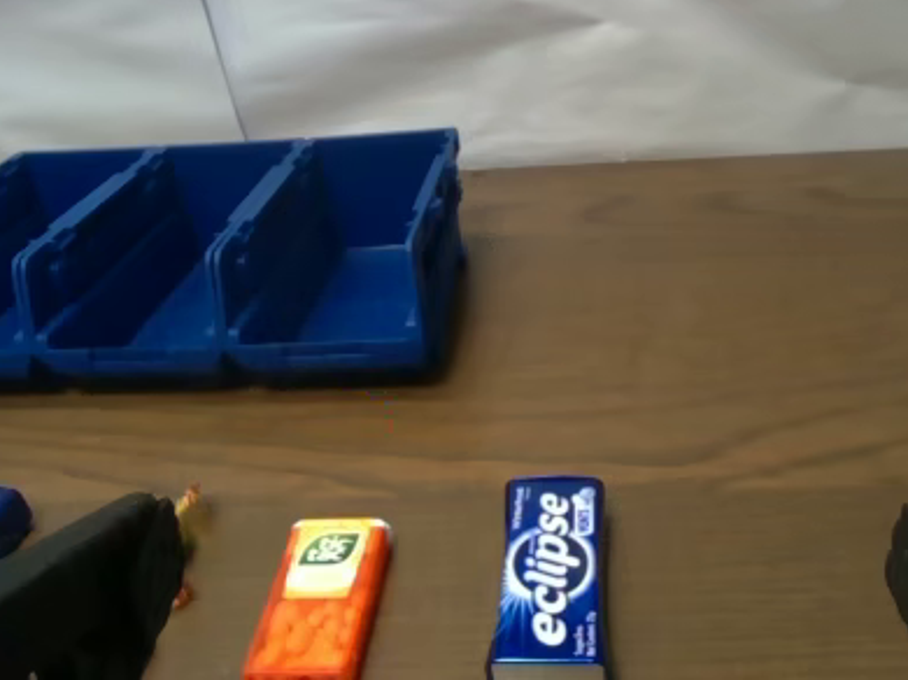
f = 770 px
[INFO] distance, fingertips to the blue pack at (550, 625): 16.1cm
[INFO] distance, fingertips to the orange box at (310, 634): 19.9cm
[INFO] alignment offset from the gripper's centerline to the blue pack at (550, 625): 0.1cm right and 13.8cm down
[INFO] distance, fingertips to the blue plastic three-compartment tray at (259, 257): 33.0cm
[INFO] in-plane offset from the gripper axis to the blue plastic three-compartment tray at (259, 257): 15.2cm left and 10.8cm down
